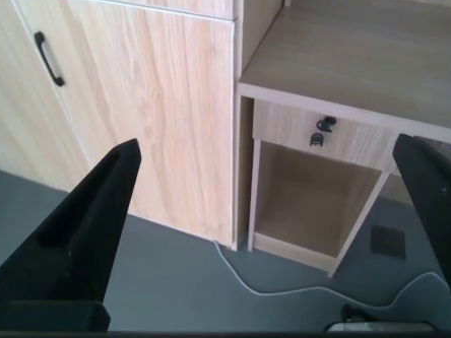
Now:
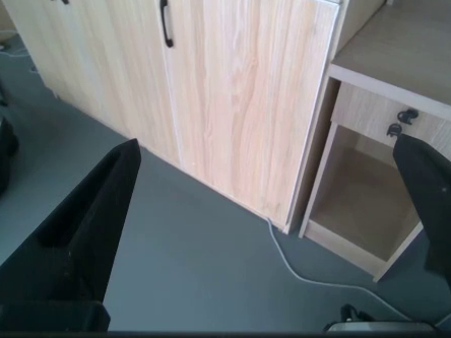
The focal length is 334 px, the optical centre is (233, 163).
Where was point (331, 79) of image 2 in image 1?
[243, 98]
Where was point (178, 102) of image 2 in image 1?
[87, 141]
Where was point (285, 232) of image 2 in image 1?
[234, 249]
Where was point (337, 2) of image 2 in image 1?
[231, 19]
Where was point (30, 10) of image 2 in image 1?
out of view
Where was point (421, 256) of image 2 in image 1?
[365, 240]
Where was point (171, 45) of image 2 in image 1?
[61, 83]
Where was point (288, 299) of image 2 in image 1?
[250, 320]
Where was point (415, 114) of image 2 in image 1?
[333, 121]
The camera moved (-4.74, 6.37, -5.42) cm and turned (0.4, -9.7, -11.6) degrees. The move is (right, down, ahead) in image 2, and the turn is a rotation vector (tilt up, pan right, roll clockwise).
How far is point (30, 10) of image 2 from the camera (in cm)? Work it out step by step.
Match in image 1: out of view, so can't triangulate
Depth ≈ 107.1 cm
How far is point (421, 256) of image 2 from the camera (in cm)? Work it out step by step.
Match in image 1: (365, 240)
Lens distortion: small
With the camera's turn undone = (365, 240) rotated by (-0.4, 9.7, 11.6) degrees = (415, 282)
Parallax in y = 282 - 256 = 26 px
Pixels from centre = 282 - 163 = 119 px
Depth = (focal length * move down - pixels from centre * move ahead) / parallax = (334 * 6.37 - 119 * (-5.42)) / 26 = (2127.58 - (-644.98)) / 26 = 2772.56 / 26 = 106.6 cm
